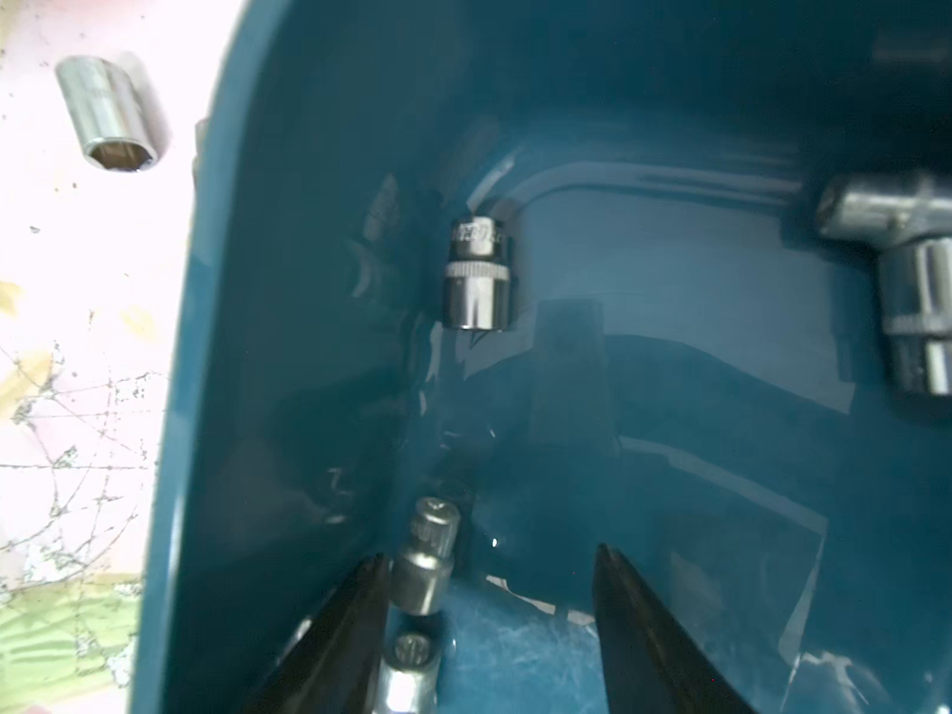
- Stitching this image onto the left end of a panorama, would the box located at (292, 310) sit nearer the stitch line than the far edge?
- no
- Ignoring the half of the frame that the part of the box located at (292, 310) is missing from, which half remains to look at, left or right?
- left
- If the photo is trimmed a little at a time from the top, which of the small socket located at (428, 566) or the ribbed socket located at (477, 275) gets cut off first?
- the ribbed socket
